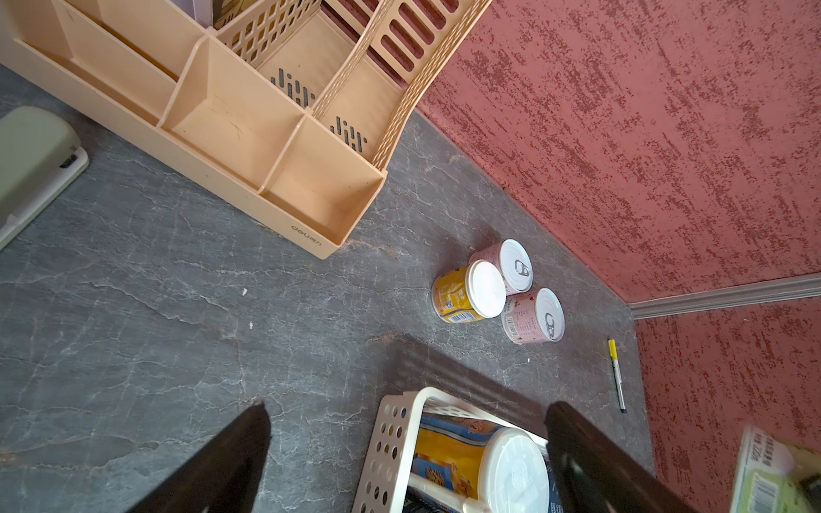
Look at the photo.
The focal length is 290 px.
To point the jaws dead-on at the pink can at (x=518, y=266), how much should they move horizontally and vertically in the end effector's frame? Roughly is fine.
6 in to the right and 5 in down
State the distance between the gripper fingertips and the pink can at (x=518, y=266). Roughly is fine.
about 15 in
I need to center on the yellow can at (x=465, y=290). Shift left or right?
right
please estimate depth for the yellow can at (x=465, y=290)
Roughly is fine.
about 13 in
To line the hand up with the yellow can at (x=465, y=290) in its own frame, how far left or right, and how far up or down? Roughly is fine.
3 in to the right and 4 in down
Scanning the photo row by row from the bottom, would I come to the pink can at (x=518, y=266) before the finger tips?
no
